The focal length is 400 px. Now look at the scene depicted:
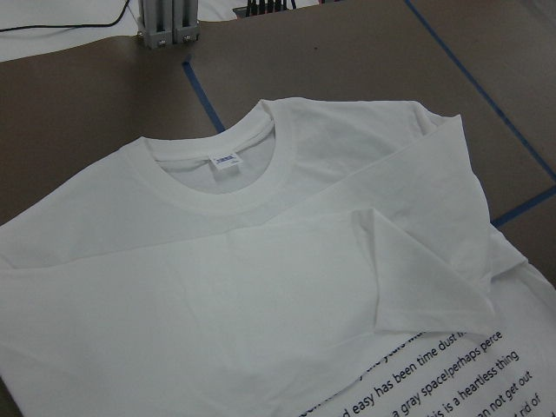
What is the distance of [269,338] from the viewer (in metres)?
0.367

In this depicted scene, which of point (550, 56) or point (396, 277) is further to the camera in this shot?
point (550, 56)

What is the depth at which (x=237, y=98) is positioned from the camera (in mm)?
491

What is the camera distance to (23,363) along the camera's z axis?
1.049 ft

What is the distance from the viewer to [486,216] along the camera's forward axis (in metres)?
0.462

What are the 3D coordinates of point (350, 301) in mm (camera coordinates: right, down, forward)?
(71, 90, 400)

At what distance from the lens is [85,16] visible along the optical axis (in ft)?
2.082

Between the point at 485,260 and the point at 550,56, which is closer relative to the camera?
the point at 485,260

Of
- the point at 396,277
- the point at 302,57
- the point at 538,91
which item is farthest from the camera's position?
the point at 538,91

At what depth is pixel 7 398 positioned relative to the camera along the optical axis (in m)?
0.308

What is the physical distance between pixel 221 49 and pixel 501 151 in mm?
400

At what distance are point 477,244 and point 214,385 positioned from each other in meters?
0.320

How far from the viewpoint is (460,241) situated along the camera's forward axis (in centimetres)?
45.2

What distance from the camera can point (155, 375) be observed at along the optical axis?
33.4 centimetres

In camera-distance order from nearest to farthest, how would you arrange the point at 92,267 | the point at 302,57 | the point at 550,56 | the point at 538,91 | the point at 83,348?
the point at 83,348
the point at 92,267
the point at 302,57
the point at 538,91
the point at 550,56

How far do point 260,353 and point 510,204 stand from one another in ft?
1.216

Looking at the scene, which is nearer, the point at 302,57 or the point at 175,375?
the point at 175,375

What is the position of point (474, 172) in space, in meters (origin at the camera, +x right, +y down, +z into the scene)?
(0.254, -0.050, 0.523)

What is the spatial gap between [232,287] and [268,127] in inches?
7.83

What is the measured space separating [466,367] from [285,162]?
0.283m

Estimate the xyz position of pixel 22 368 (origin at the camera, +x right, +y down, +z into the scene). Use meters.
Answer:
(-0.203, 0.125, 0.318)

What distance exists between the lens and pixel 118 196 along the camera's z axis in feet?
1.310

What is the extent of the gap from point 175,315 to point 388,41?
49.6 cm
